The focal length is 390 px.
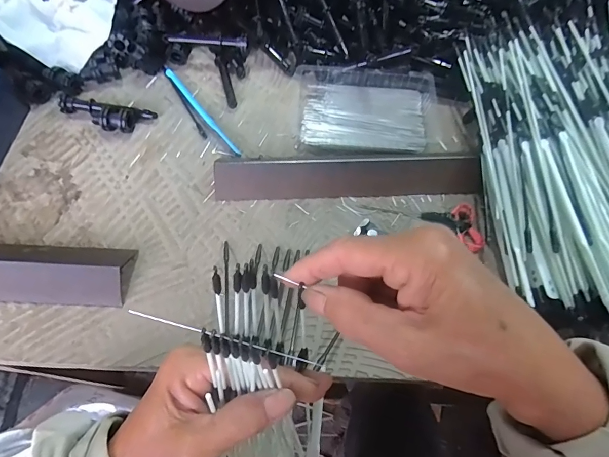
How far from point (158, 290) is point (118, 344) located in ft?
0.16

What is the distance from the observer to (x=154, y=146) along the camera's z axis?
1.300 feet

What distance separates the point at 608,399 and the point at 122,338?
12.08 inches

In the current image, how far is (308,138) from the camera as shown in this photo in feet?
1.32

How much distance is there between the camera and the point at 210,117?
415 mm

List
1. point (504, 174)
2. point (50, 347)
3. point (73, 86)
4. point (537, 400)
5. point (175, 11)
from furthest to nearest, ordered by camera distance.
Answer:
1. point (175, 11)
2. point (73, 86)
3. point (504, 174)
4. point (50, 347)
5. point (537, 400)

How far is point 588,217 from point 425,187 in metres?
0.13

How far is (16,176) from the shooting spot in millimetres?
372

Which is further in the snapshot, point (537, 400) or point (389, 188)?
point (389, 188)

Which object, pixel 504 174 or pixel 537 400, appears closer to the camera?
pixel 537 400

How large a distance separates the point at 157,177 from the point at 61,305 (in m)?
0.14

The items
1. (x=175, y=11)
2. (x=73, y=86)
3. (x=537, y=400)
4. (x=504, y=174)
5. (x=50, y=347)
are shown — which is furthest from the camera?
(x=175, y=11)

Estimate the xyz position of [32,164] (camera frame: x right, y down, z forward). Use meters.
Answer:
(-0.263, -0.062, 0.378)

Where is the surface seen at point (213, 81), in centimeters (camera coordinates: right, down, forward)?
(-10.4, -16.7, 44.3)

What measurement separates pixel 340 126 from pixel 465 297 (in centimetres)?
28.5

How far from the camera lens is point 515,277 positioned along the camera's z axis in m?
0.32

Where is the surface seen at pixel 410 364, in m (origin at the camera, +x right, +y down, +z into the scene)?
(0.045, 0.058, 0.166)

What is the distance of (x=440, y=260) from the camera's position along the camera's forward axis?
0.527ft

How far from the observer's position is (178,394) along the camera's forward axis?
213 mm

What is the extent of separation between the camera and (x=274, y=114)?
1.387 ft

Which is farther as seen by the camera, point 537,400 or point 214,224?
point 214,224

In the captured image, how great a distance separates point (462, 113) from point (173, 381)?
39.1 centimetres

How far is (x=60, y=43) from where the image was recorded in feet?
1.34
